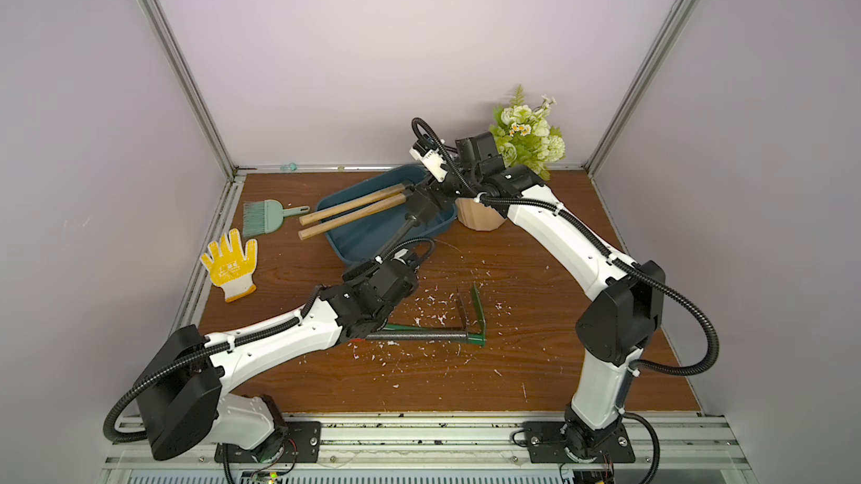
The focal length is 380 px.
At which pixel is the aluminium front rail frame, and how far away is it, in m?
(351, 444), 0.765 m
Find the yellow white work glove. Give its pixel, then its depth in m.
(232, 270), 1.004 m
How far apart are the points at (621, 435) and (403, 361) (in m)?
0.45
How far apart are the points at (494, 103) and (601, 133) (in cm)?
37.9
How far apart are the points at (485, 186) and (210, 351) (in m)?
0.46
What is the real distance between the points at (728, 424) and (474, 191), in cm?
73.1
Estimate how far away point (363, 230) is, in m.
1.13
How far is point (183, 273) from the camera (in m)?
1.05
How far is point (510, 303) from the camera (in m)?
0.94
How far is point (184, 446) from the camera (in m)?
0.44
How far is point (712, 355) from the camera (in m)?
0.42
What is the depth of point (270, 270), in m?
1.01
